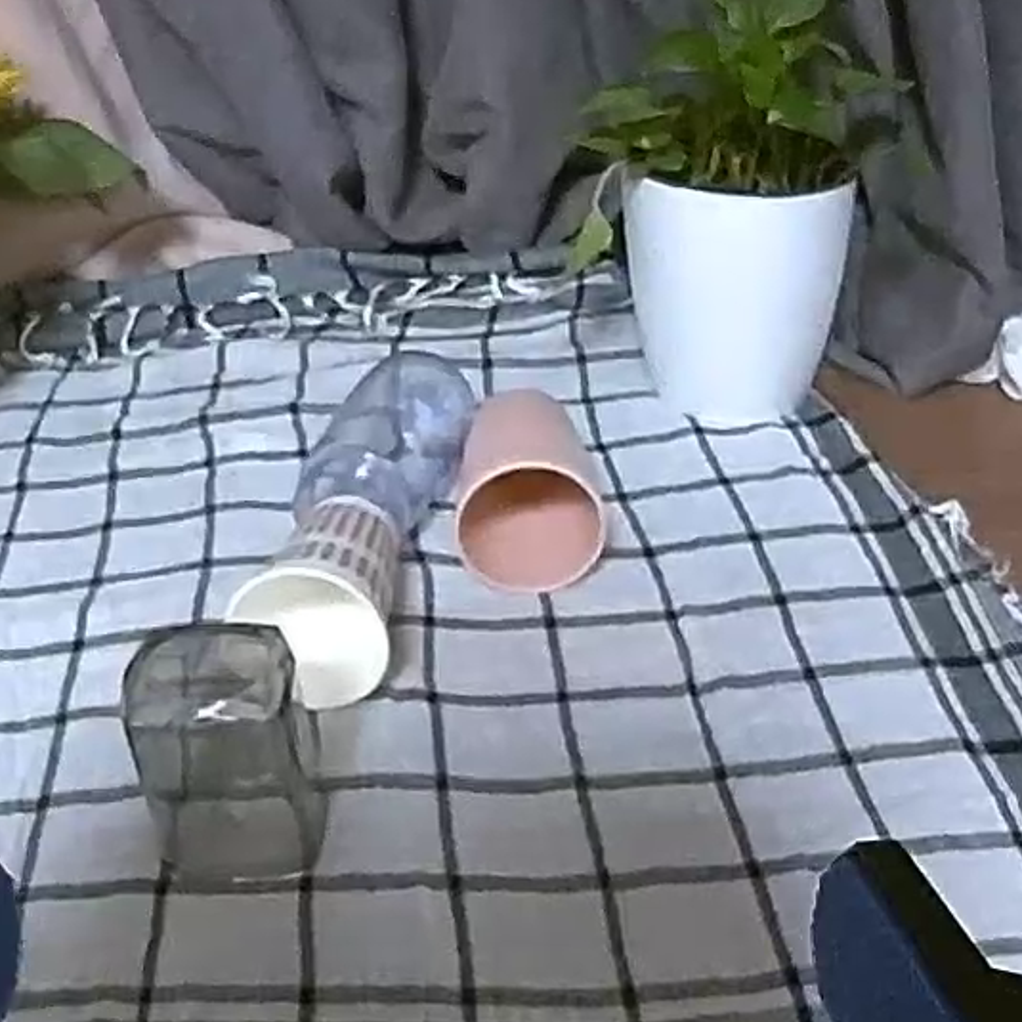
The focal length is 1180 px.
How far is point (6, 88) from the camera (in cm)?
67.9
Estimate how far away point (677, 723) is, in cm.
50.7
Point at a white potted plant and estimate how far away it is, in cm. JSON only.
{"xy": [753, 111], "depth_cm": 62.3}
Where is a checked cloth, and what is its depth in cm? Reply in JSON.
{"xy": [530, 1017], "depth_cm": 39.7}
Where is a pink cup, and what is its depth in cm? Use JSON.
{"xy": [530, 516], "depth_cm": 59.4}
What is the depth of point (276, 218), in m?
0.871
